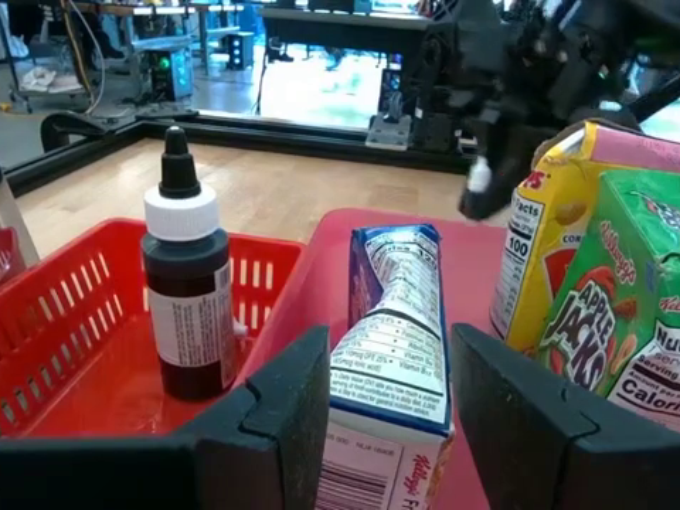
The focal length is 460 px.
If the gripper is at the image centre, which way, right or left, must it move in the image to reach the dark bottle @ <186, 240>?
left

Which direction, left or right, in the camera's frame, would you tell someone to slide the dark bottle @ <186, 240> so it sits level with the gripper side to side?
right

